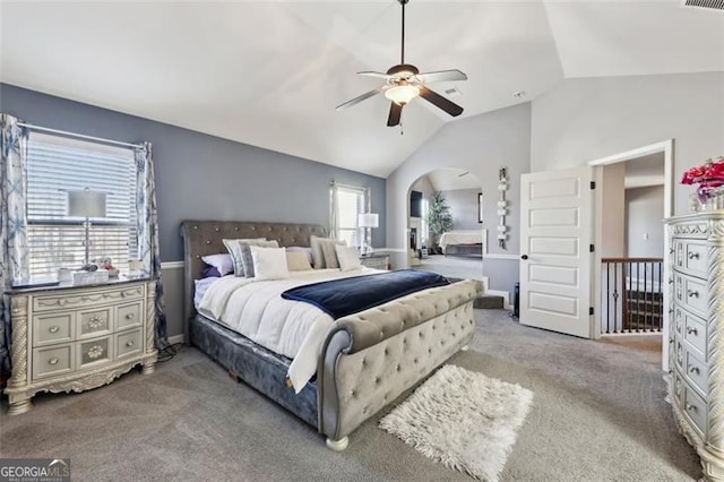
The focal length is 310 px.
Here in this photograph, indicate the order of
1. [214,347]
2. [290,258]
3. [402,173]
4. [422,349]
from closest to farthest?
1. [422,349]
2. [214,347]
3. [290,258]
4. [402,173]

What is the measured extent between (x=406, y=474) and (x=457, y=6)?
366cm

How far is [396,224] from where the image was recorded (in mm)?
6762

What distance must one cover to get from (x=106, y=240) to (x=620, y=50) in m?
5.51

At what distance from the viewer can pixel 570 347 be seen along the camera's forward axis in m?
3.58

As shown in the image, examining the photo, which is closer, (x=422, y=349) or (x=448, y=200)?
(x=422, y=349)

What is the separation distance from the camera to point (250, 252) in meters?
3.35

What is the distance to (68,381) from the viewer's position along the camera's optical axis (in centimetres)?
243

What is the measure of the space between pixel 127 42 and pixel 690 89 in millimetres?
5055

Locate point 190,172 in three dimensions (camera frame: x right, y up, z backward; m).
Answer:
(-2.07, 0.83, -3.72)

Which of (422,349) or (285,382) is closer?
(285,382)

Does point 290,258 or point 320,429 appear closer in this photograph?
point 320,429

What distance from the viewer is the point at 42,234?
9.14ft

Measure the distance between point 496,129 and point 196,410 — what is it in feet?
18.0

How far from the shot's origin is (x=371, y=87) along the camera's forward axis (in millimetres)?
4180

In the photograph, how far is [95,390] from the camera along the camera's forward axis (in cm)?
255

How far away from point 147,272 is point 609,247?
758cm

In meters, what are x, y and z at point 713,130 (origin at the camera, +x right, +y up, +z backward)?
(3.10, 0.97, -2.71)

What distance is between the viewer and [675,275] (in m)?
2.23

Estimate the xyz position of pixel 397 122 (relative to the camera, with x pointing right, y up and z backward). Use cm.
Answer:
(35, 117, -303)

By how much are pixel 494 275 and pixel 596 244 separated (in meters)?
1.67

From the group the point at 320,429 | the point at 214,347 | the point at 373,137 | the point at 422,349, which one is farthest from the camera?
the point at 373,137

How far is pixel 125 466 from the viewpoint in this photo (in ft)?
5.70
